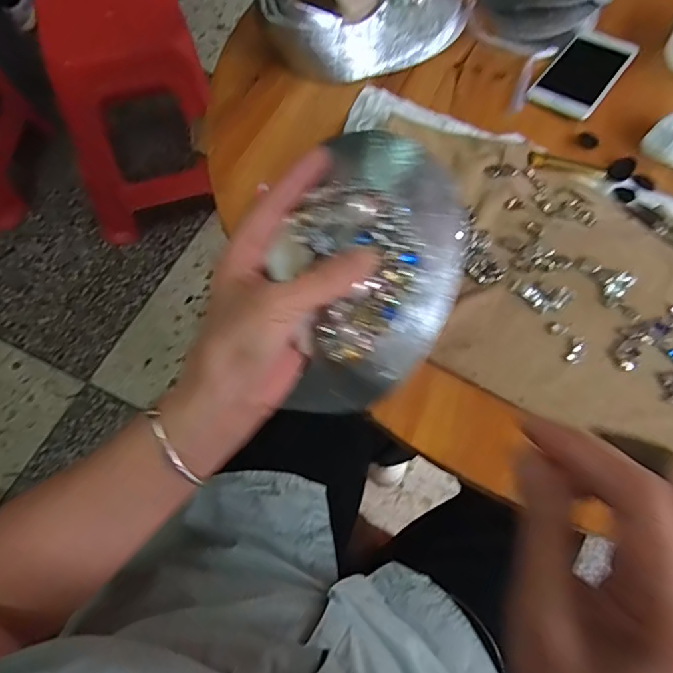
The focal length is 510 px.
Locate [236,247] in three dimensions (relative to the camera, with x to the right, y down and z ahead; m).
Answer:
(-0.055, -0.049, 0.278)

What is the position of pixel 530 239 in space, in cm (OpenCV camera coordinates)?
(18.8, -9.4, 48.7)

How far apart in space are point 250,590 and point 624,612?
0.304m

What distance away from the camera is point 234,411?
0.266m

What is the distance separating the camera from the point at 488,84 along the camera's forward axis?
1.971ft

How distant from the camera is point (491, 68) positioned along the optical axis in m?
0.609

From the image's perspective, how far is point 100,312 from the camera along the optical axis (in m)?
1.253

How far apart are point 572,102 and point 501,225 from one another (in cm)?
22.1

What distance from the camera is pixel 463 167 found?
0.524m

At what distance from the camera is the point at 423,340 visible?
300mm

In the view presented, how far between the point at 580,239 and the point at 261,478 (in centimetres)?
39.5

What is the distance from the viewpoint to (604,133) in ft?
1.847

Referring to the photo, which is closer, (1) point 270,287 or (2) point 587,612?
(2) point 587,612

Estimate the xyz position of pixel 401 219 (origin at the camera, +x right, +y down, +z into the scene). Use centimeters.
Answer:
(3.4, -6.2, 26.5)

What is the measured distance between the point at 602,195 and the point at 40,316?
48.88 inches

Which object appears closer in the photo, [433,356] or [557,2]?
[433,356]

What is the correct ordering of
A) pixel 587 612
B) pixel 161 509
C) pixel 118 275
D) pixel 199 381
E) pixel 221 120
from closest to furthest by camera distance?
pixel 587 612 < pixel 199 381 < pixel 161 509 < pixel 221 120 < pixel 118 275

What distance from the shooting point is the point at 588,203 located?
0.509 m

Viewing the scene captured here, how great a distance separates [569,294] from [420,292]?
23.9cm

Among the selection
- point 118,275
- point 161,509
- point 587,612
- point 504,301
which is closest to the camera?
point 587,612

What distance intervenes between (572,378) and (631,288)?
0.382ft

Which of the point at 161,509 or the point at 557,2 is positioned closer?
the point at 161,509

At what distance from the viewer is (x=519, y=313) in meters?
0.459
